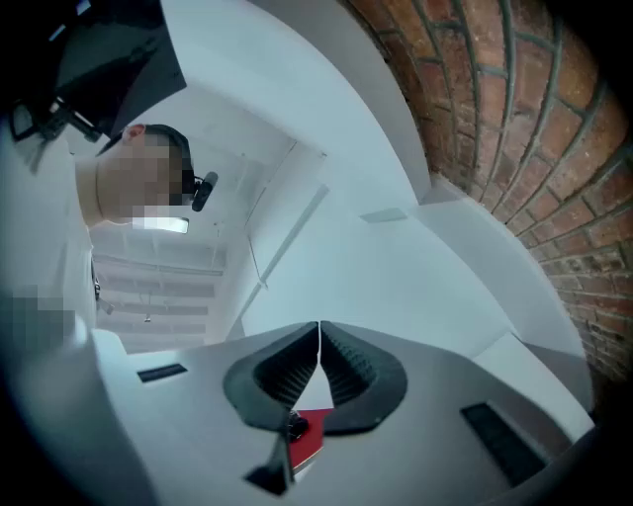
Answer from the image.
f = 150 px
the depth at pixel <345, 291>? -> 1004 mm
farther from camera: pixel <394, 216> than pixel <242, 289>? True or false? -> False
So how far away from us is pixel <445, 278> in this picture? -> 600 mm
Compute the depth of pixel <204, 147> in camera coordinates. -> 1360 mm
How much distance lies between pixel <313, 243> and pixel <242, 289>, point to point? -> 1543 mm
